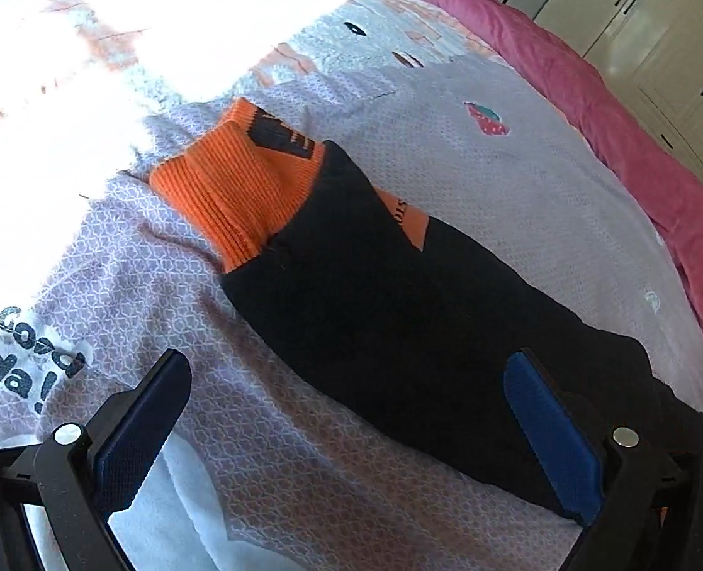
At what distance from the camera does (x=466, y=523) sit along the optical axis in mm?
132

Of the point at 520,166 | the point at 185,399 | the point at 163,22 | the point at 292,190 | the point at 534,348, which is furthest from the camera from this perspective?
the point at 520,166

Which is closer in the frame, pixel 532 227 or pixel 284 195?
pixel 284 195

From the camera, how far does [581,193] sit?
372 mm

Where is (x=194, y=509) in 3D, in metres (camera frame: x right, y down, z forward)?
(-0.047, 0.070, 0.098)

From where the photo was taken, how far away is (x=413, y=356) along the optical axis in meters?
0.155

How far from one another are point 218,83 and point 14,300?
179mm

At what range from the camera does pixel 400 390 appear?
0.147 metres

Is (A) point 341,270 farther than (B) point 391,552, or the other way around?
(A) point 341,270

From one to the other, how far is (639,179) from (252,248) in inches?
26.18

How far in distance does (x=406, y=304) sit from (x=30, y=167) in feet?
0.599

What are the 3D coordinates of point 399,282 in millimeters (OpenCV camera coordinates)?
(20, -1, 165)

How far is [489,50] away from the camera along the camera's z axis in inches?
23.34

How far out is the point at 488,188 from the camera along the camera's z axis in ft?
0.901

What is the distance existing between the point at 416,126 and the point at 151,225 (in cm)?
21.0

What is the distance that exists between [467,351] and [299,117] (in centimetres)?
15.9

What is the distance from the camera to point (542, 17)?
1.819 m

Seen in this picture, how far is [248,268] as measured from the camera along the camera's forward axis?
0.453 ft

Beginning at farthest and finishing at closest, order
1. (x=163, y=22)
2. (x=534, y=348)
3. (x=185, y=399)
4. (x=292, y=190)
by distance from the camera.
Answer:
(x=163, y=22), (x=534, y=348), (x=292, y=190), (x=185, y=399)

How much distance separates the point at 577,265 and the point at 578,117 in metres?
0.448

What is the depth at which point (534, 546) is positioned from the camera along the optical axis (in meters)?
0.136

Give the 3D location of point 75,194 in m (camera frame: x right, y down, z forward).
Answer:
(-0.117, -0.036, 0.130)

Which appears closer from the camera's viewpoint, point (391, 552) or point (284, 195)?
point (391, 552)
